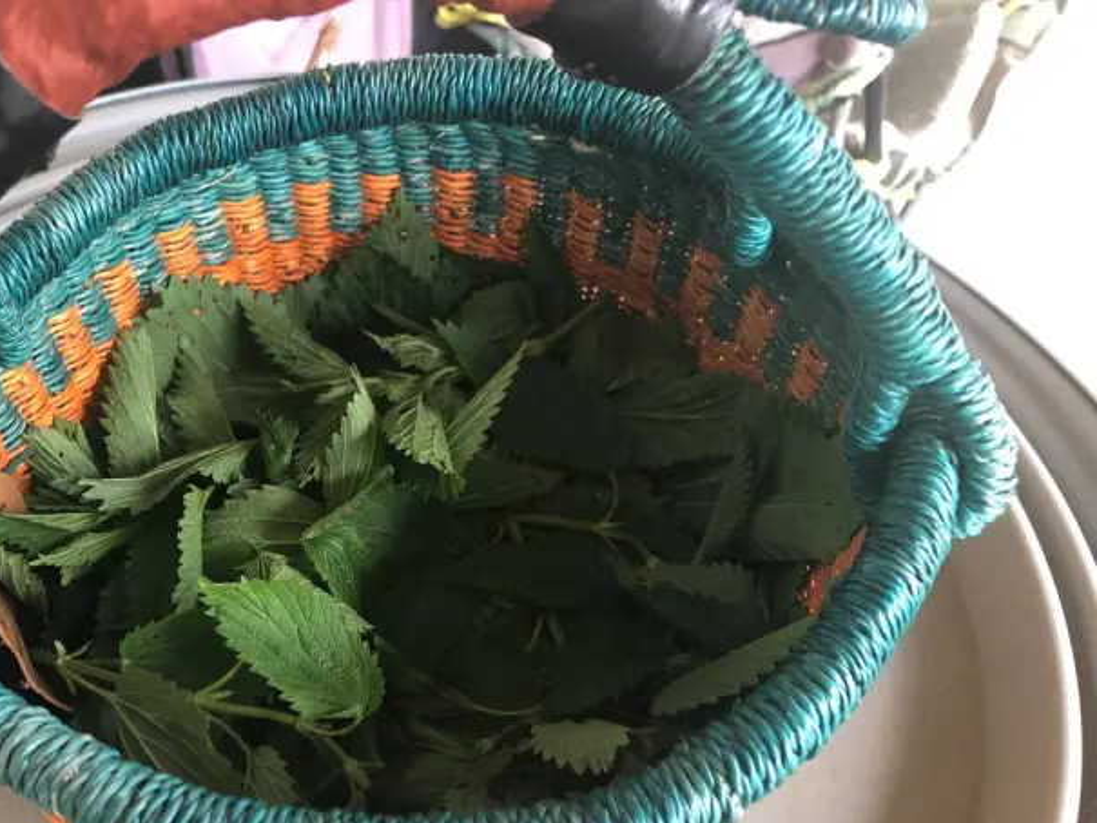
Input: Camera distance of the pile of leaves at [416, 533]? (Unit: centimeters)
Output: 54.7 cm.
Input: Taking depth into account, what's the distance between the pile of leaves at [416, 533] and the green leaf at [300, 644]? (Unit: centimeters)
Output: 7.7 cm.
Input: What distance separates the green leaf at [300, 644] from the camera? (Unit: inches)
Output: 19.0 in.
